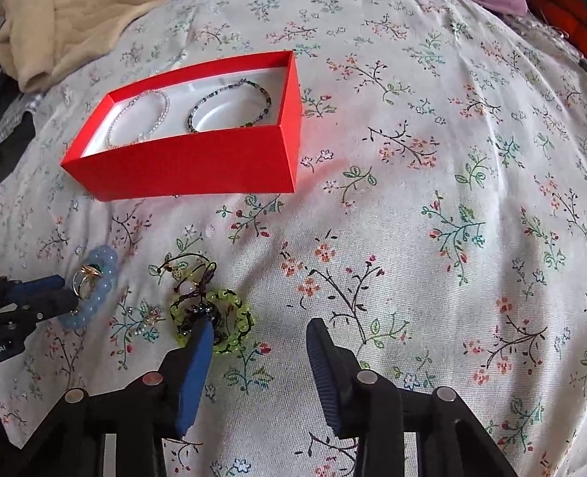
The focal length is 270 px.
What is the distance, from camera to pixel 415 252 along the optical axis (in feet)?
0.475

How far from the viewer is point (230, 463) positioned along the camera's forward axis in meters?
0.105

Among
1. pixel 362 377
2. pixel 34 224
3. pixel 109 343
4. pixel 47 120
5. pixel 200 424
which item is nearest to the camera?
pixel 362 377

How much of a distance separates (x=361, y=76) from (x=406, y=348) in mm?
224

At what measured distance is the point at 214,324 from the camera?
0.145m

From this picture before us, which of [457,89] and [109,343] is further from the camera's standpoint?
[457,89]

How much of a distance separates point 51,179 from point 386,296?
1.241 feet

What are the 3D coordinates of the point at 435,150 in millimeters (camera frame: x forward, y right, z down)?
(171, 103, -64)

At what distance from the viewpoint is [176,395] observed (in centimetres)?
6.4

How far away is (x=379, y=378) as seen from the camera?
7.5 centimetres

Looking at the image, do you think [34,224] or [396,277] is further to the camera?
[34,224]

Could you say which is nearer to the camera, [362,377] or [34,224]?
[362,377]

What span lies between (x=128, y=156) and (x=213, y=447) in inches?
7.29

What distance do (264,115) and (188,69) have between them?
8.9cm

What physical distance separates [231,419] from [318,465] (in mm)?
53

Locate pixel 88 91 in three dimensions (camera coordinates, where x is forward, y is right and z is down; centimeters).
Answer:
(34.2, -36.3, -28.4)

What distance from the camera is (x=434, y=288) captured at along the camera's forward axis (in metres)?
0.136

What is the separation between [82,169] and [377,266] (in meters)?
0.221

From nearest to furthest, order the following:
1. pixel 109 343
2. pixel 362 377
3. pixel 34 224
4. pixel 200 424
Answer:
pixel 362 377, pixel 200 424, pixel 109 343, pixel 34 224

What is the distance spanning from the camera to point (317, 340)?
0.322 ft

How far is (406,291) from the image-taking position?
13.8cm

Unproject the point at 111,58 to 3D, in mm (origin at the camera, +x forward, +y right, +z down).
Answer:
(328, -310, -335)

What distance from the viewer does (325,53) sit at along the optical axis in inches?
9.29
